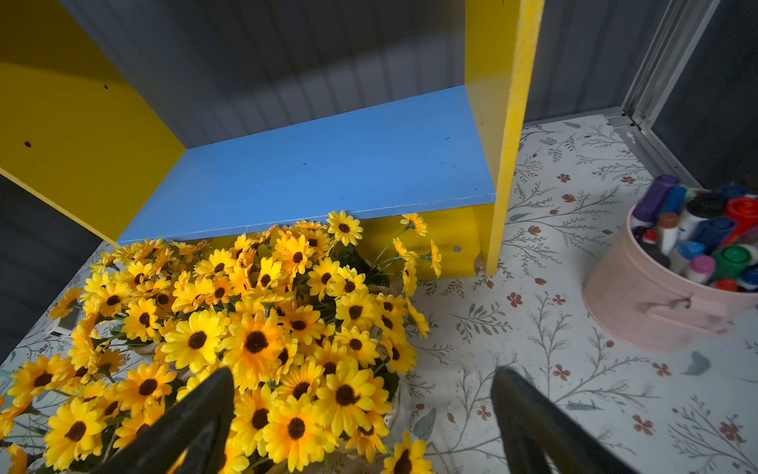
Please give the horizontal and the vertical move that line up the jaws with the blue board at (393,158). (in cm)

Go 2.8 cm to the right and 2.0 cm up.

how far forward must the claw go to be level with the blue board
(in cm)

About 25.7 cm.

